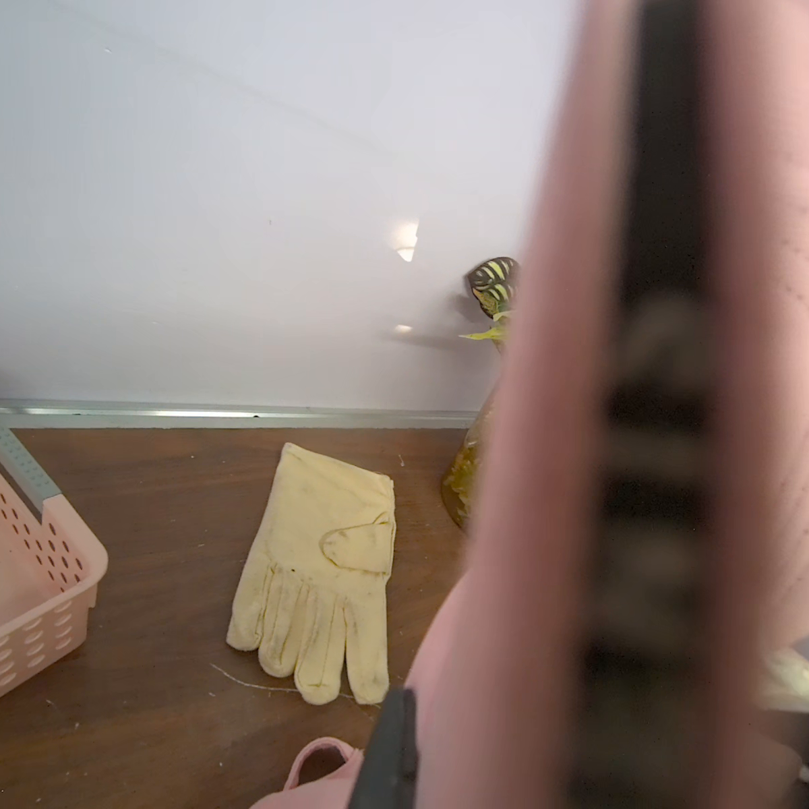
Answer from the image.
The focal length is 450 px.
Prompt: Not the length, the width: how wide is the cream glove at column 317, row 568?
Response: about 12.7 cm

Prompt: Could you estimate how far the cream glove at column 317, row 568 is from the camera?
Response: about 41.3 cm

